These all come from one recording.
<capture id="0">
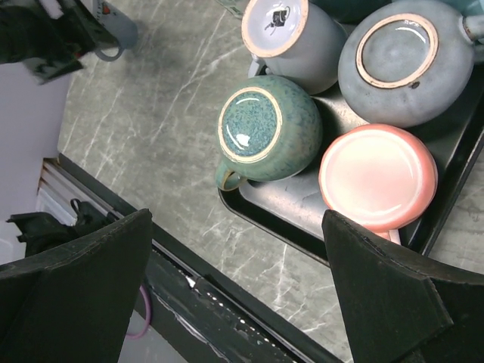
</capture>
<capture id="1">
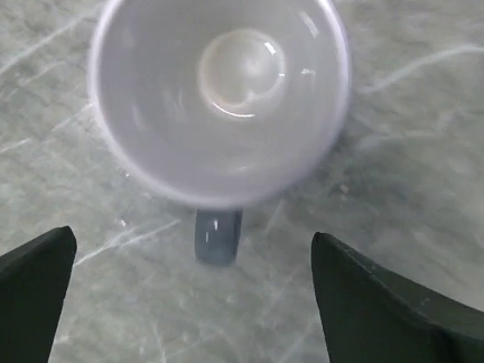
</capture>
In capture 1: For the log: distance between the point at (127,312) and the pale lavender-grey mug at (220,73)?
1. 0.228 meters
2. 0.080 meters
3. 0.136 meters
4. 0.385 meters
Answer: 3
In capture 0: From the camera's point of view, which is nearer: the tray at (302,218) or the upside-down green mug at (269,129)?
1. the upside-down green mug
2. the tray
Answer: 1
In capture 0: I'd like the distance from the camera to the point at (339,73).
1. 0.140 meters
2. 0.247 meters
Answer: 2
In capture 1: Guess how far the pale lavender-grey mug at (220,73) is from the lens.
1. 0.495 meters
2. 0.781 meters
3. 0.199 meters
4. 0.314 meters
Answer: 3
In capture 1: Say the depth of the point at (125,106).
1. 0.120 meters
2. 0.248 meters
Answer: 1
